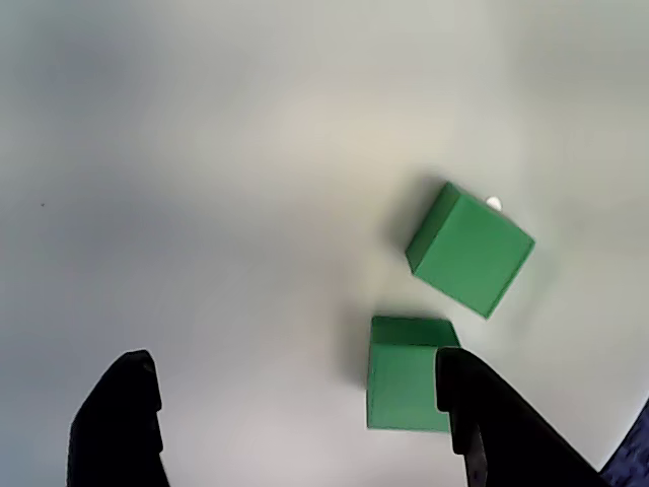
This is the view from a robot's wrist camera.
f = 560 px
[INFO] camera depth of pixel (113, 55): 13.1 centimeters.
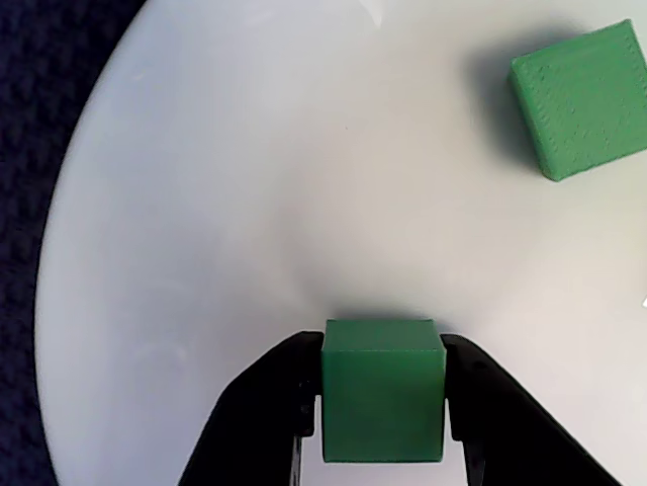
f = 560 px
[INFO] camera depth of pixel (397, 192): 10.2 centimeters.
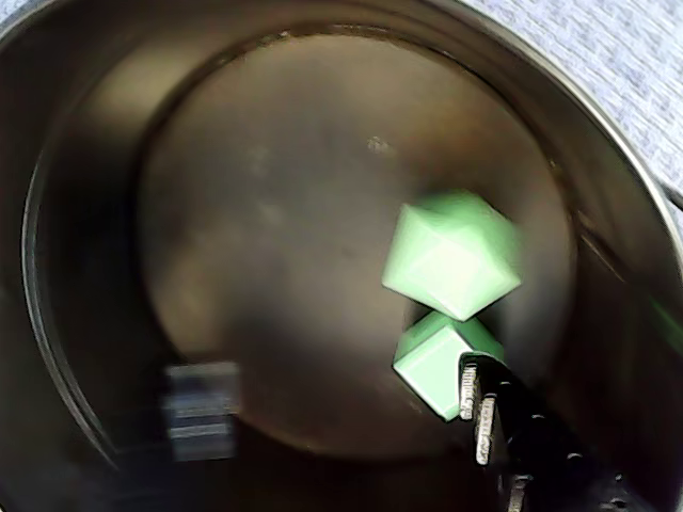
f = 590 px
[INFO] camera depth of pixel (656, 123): 14.5 centimeters.
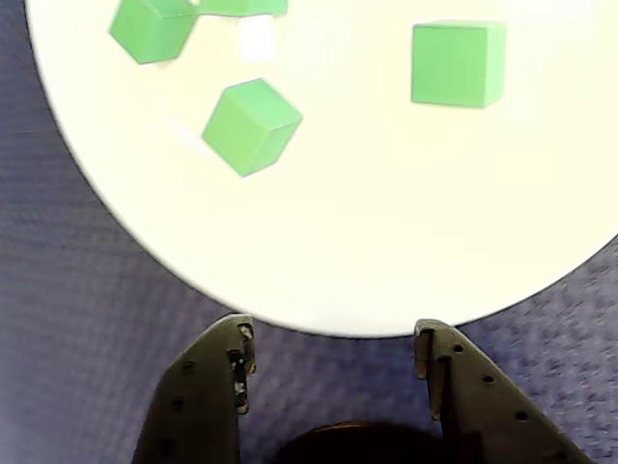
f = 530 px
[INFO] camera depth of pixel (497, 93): 14.7 centimeters.
